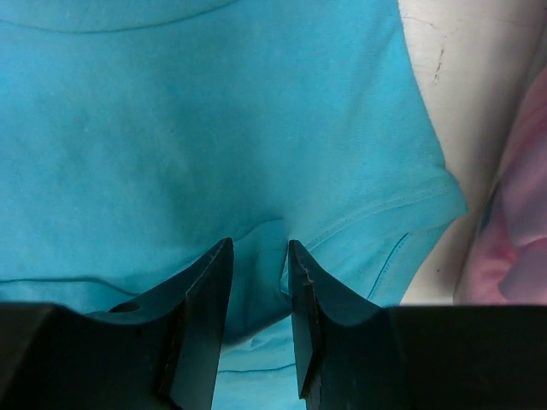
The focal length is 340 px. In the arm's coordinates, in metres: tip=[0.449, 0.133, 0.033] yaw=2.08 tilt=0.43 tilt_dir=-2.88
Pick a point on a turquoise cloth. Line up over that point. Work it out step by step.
Turquoise cloth: pixel (169, 127)
Where the gripper would land: (257, 232)
Gap right in the image ≈ -0.034 m
Gap up in the image ≈ 0.051 m
Image right, in the arm's axes = (cos(yaw), sin(yaw)) = (cos(2.08), sin(2.08)) = (-0.487, 0.873)
Image up, in the arm's axes = (-sin(yaw), cos(yaw)) = (-0.873, -0.487)
Move = gap right · image right + gap up · image up = -0.034 · (-0.487, 0.873) + 0.051 · (-0.873, -0.487) = (-0.028, -0.055) m
Target = tip + move = (0.449, 0.133) + (-0.028, -0.055) = (0.421, 0.078) m
Distance to move = √((-0.028)² + (-0.055)²) = 0.062 m
Lined up to begin with (within 0.02 m)? 0.062 ≥ 0.02, so no
